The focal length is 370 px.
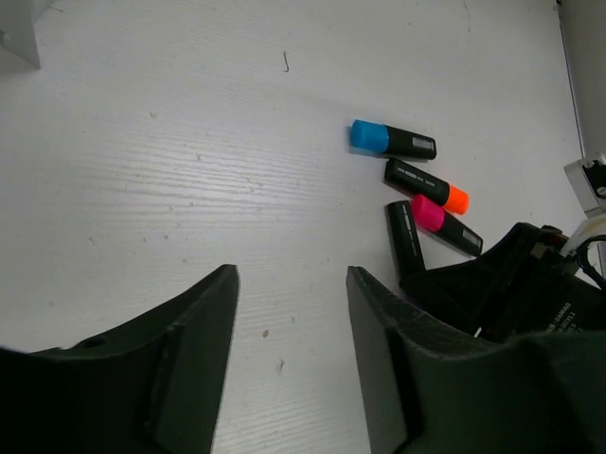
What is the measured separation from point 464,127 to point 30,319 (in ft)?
1.461

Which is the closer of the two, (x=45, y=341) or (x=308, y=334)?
(x=45, y=341)

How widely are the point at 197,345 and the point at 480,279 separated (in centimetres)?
23.7

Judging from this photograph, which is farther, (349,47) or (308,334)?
(349,47)

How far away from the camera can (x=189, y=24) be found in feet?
0.900

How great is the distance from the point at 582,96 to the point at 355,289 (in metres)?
0.735

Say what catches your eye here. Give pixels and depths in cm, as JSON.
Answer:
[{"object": "table", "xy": [143, 142], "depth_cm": 24.5}, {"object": "orange marker", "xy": [426, 185], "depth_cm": 36.1}, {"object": "blue marker", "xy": [390, 139], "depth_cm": 34.3}]

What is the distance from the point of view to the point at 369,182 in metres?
0.344

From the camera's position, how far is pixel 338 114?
0.336 metres

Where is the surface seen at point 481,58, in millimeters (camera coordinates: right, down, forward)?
(229, -227, 478)

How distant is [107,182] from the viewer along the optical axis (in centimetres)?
23.0

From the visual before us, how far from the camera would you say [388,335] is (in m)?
0.081

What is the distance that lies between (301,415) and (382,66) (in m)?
0.332

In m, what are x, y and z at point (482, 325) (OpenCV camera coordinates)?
(0.129, 0.068, 0.268)

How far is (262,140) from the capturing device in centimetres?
29.2

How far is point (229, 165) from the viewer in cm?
27.4

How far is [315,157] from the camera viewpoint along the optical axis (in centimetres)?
31.6
